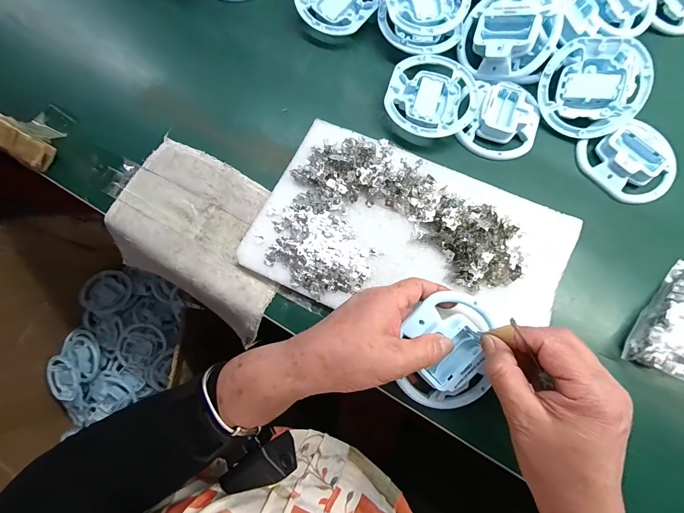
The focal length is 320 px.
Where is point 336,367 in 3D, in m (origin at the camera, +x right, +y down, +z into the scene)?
(-0.004, 0.078, 0.224)

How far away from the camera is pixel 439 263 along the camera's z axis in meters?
0.321

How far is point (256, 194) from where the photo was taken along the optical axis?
0.344 m

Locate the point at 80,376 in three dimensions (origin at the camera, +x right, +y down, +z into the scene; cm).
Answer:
(-62.9, 28.9, 76.5)

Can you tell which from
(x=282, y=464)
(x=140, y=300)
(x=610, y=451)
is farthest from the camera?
(x=140, y=300)

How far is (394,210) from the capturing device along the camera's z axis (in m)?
0.330

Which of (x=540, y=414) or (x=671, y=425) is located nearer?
(x=540, y=414)

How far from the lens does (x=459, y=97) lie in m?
0.371

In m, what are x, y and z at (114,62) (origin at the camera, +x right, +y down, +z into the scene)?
(-0.306, -0.262, 0.430)

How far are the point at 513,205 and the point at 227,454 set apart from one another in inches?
13.96

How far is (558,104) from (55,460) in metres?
0.615

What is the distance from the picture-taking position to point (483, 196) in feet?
1.104

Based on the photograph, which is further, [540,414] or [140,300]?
[140,300]

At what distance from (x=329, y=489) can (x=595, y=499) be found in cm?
24.3

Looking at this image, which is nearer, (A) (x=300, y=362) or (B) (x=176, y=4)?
(A) (x=300, y=362)

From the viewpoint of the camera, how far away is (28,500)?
0.265 m

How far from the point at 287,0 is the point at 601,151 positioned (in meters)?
0.427

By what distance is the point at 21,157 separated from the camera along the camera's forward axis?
1.208 feet

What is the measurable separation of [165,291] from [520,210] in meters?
0.795

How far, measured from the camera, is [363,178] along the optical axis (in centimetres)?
33.0

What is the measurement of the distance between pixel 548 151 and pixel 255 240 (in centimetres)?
34.8

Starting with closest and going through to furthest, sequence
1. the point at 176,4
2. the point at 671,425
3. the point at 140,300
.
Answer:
the point at 671,425
the point at 176,4
the point at 140,300

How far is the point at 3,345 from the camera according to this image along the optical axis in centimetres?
67.0
